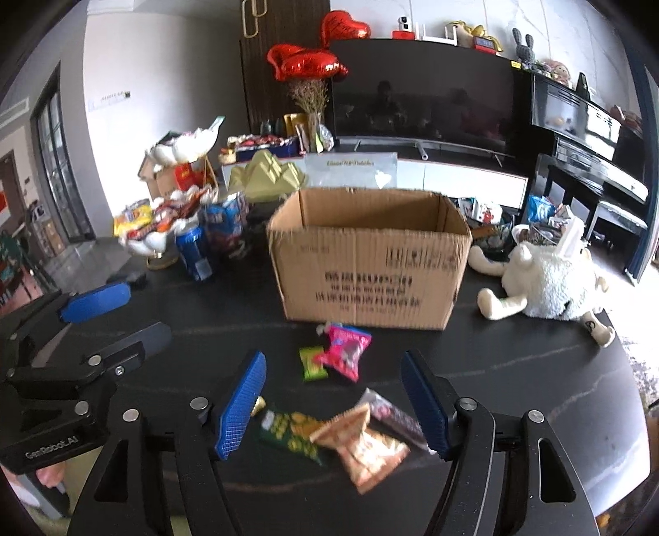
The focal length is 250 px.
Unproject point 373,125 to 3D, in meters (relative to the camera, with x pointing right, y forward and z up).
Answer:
(0.258, 1.386, 1.016)

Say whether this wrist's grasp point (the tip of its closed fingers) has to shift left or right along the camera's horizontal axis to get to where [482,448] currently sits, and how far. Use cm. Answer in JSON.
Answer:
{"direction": "right", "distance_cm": 4.1}

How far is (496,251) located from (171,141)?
2.535 feet

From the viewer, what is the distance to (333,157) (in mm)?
494

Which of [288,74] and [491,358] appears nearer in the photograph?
[491,358]

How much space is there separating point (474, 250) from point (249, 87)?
1.895 meters

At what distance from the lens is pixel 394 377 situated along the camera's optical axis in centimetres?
29.4

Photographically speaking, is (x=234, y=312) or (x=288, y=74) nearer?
(x=234, y=312)

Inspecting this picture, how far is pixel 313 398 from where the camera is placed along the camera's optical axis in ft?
0.921

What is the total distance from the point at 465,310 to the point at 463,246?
16.0 cm

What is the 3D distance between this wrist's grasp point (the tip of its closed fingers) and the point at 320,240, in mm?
169

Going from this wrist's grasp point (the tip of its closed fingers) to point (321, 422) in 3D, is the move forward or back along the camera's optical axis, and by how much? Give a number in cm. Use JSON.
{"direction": "forward", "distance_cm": 11.9}

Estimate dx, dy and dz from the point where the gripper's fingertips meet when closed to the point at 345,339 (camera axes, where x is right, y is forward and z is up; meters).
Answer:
(0.014, 0.184, -0.033)

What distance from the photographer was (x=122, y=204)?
156.9cm

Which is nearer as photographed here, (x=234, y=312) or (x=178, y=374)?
(x=178, y=374)

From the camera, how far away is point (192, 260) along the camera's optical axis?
42.6 centimetres

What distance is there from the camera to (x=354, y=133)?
1451 millimetres

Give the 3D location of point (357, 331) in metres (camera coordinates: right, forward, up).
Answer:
(0.032, 0.338, -0.064)

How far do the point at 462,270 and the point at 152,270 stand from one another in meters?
0.645

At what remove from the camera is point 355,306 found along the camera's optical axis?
13.04 inches

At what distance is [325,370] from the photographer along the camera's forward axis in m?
0.308

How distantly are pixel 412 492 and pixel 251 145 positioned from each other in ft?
5.661

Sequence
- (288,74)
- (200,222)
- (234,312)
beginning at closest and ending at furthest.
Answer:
(234,312) → (200,222) → (288,74)

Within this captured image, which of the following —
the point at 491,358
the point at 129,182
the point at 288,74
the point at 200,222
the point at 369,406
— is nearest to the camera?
the point at 369,406

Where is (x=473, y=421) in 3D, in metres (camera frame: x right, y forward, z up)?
(0.045, 0.063, -0.044)

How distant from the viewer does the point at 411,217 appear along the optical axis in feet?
1.266

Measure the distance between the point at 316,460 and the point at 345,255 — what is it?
226mm
